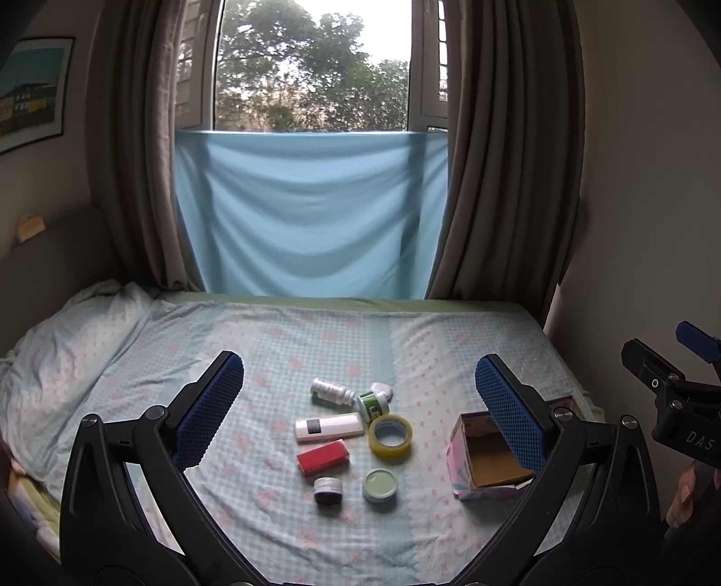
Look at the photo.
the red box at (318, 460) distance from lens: 47 centimeters
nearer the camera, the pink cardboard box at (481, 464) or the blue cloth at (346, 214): the pink cardboard box
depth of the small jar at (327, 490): 40 centimeters
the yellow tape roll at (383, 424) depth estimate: 56 centimeters
